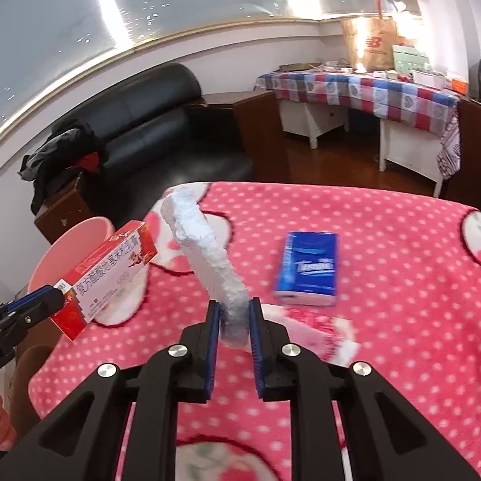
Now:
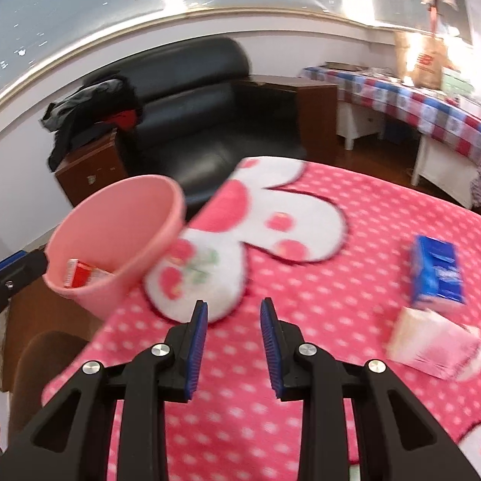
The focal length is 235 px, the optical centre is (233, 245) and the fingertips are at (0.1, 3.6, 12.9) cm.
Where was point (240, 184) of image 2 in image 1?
[155, 214]
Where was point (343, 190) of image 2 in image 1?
[236, 202]
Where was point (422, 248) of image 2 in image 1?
[288, 245]
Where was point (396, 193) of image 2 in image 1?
[287, 193]
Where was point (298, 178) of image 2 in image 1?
[202, 199]
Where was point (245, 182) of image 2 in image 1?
[159, 212]
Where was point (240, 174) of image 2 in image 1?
[157, 205]
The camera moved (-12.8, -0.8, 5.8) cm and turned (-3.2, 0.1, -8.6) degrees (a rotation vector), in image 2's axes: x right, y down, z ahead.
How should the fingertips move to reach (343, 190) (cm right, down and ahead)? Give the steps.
In image 1: (236, 202)
Lens distortion: too large to triangulate
Depth by eye ≈ 27.7 cm
Right of the camera ≈ 14.4 cm
Down from the camera ≈ -7.2 cm
From the fingertips = (right, down, depth) − fingertips = (14.4, -7.2, 27.7) − (0.1, 3.6, 12.9) = (14.3, -10.8, 14.8) cm
Between the fingers? no
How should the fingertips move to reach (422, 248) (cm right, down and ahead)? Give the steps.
In image 1: (288, 245)
Lens distortion: too large to triangulate
Depth by eye ≈ 17.4 cm
Right of the camera ≈ 18.6 cm
Down from the camera ≈ 0.3 cm
From the fingertips = (right, down, depth) − fingertips = (18.6, 0.3, 17.4) − (0.1, 3.6, 12.9) = (18.5, -3.3, 4.5) cm
Between the fingers? no
